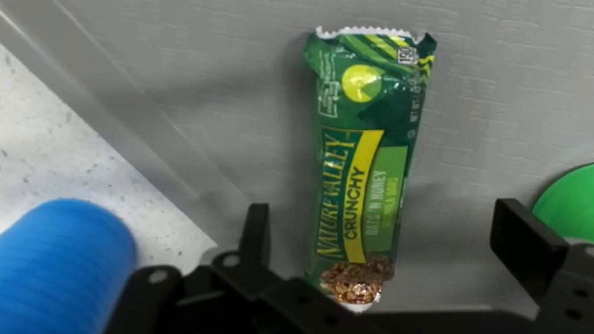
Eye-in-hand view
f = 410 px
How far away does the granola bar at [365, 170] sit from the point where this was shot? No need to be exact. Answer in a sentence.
The depth is 6 inches.

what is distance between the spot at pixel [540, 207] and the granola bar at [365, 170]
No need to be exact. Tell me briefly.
Around 4 inches.

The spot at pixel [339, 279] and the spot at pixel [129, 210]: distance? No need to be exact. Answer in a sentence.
That's roughly 4 inches.

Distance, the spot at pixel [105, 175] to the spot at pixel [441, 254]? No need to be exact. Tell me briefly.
About 7 inches.

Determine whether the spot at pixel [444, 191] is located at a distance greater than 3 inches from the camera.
yes

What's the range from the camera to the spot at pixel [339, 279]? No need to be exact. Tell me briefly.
Somewhere near 8 inches.

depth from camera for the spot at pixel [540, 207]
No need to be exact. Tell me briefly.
Roughly 8 inches from the viewpoint.

